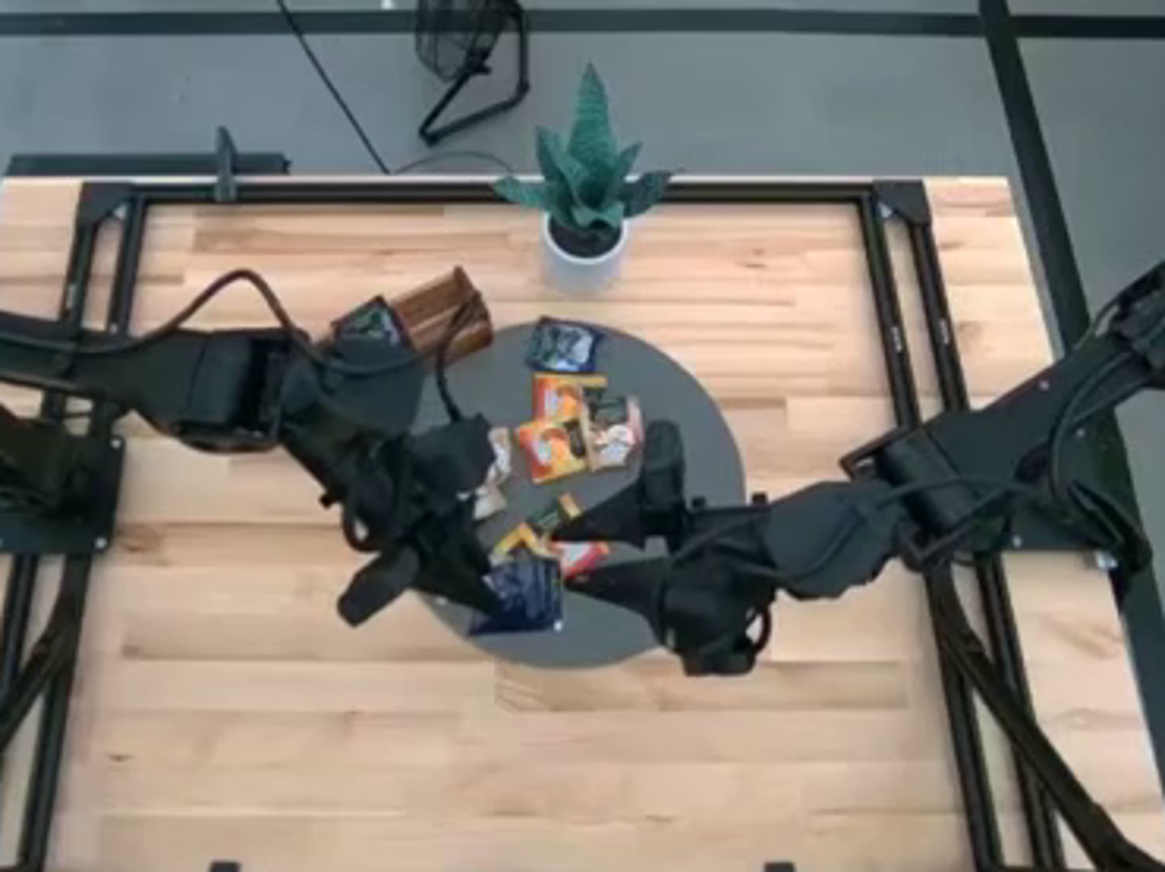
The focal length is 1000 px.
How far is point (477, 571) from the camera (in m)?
0.71
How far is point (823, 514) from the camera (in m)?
0.56
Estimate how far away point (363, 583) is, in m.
0.61
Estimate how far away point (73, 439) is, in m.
0.93
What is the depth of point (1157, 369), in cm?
62.3
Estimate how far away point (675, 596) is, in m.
0.61
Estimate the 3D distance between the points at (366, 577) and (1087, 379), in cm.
46.6
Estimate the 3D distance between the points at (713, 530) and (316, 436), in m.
0.26
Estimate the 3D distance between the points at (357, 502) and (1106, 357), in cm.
48.9
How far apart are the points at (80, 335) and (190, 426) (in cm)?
9.4
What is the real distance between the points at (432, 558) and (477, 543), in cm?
5.8
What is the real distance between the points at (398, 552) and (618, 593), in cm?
16.6
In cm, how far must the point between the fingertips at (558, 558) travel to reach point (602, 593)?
3.8
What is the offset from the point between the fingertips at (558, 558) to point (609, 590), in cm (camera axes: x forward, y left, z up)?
-0.6, -3.5, -2.1
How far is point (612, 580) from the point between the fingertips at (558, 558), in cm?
4.1
